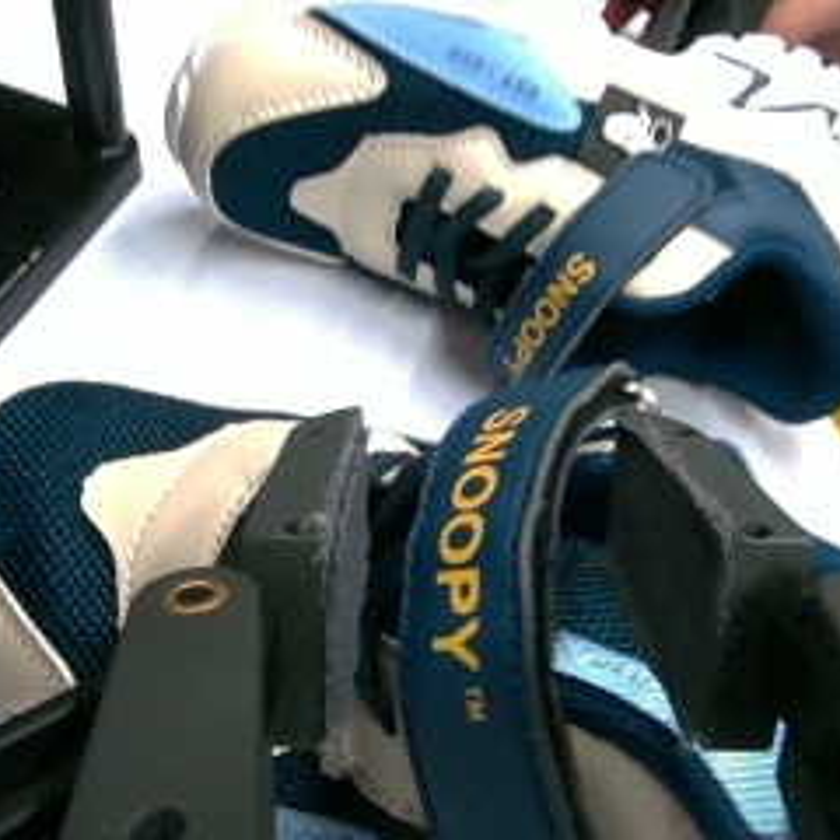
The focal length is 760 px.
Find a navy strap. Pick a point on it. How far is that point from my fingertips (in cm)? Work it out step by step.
Where the fingertips would meet: pixel (488, 470), depth ~ 11.4 cm
Navy strap: pixel (649, 201), depth ~ 18.7 cm
Ahead = object depth - fingertip depth = 18.7 - 11.4 = 7.3 cm
Right of the fingertips ~ 4.6 cm
Down from the fingertips ~ -6.1 cm
Distance = sqrt(ahead**2 + right**2 + down**2) = sqrt(7.3**2 + 4.6**2 + (-6.1)**2) = 10.6 cm
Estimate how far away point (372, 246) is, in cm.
22.7
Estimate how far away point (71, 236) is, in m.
0.229
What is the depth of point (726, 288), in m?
0.233
